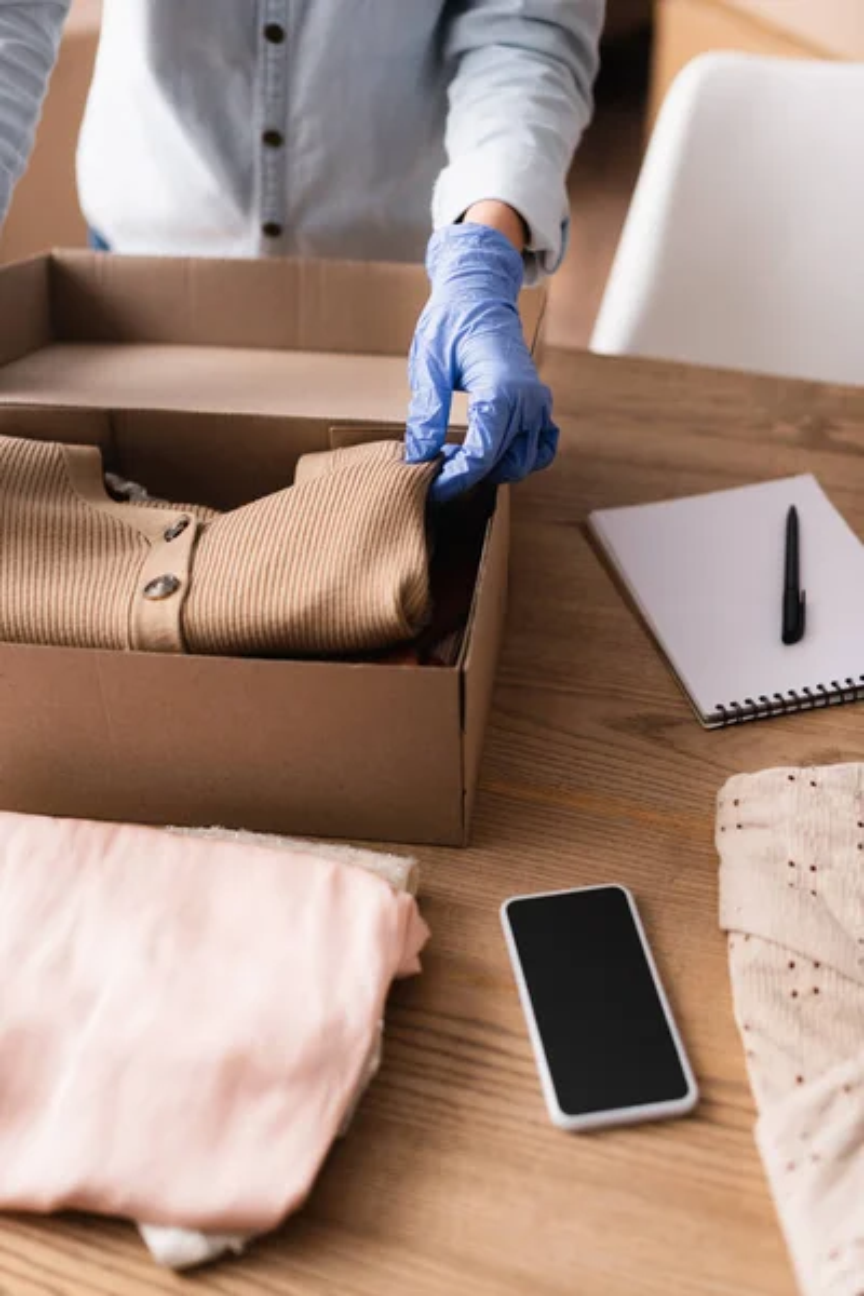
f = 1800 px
Relative to the camera, the blue latex glove @ [476, 366] is deeper than the smartphone @ [597, 1009] by 23 centimetres.
Seen from the camera, point [169, 284] lies at a depth of 135 centimetres.
In camera coordinates, the black pen @ [793, 584] has a depth of 117 centimetres.
Relative to the camera, point [173, 906] sits at a depth of 92 centimetres.
